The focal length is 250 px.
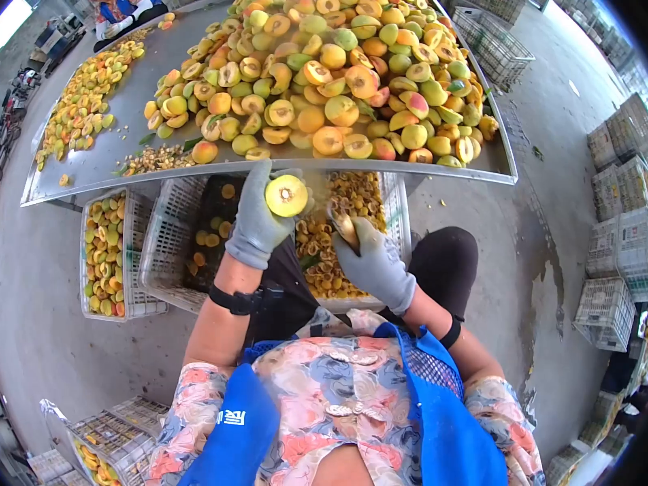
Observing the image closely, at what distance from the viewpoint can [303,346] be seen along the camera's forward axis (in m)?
0.31

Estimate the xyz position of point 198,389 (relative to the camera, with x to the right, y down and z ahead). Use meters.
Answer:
(-0.150, 0.182, 0.236)

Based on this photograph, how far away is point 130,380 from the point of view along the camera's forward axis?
870 millimetres

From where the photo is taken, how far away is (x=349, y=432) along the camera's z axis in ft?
0.58

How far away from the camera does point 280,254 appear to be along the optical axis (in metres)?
0.47

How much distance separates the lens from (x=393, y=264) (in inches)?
13.03

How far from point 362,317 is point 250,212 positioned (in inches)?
10.95

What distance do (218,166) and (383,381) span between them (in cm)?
53.0

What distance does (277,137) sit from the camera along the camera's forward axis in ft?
1.69

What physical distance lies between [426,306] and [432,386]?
0.12m

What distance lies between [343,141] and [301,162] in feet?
0.34

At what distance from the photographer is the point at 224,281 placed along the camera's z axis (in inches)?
12.90

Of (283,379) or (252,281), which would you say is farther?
(252,281)

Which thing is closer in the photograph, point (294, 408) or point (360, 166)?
point (294, 408)

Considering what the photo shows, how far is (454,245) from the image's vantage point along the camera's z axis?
1.434 feet

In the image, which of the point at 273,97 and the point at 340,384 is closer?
the point at 340,384

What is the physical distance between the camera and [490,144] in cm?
53.0

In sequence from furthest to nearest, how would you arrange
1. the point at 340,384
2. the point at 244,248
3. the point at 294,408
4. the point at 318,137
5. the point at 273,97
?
the point at 273,97, the point at 318,137, the point at 244,248, the point at 340,384, the point at 294,408

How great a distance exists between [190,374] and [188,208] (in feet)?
2.51

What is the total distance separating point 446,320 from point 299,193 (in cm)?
28.8

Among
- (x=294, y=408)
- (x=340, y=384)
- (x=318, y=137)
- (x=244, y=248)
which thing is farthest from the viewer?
(x=318, y=137)

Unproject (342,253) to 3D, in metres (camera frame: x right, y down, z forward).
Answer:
(0.027, 0.014, 0.351)

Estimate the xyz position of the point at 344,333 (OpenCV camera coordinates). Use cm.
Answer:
(3.7, 15.4, 40.5)
